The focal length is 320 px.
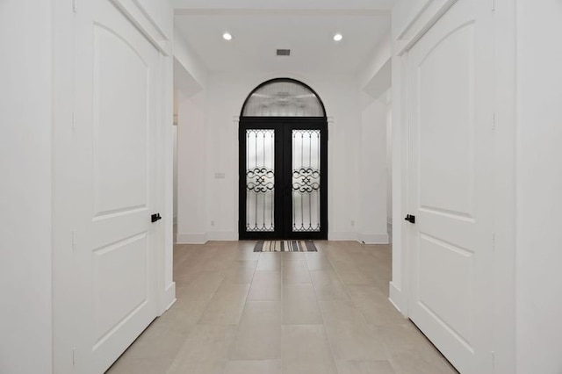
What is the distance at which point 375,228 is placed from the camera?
20.1 feet

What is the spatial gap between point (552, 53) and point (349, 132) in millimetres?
4988

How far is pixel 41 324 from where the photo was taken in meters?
1.46

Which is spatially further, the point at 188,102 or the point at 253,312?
the point at 188,102

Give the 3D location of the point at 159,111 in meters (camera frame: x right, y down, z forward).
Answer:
(-1.08, -0.68, 2.84)

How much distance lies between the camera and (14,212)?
4.45ft

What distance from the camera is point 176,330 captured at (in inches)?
100

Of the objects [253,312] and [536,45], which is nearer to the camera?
[536,45]

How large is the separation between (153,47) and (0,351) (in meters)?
2.37

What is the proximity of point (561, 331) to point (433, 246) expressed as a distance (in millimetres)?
1057

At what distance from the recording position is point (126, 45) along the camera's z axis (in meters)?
2.27

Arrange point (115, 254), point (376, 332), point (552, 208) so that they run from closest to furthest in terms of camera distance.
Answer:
point (552, 208) < point (115, 254) < point (376, 332)

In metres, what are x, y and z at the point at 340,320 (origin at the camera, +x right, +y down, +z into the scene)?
(0.51, 1.14, 2.75)

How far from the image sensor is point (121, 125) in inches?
86.8

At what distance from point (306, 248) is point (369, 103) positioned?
2.99 m

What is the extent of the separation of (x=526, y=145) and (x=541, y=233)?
0.40 metres

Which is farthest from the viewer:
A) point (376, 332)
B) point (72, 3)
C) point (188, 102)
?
point (188, 102)

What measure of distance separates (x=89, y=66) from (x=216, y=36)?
129 inches

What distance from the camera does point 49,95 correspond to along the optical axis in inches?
59.4

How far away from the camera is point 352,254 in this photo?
5219 millimetres

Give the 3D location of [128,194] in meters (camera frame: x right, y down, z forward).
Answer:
(-1.09, 0.05, 2.29)

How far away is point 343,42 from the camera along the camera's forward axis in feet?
16.1

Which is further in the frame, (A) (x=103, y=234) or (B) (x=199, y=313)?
(B) (x=199, y=313)
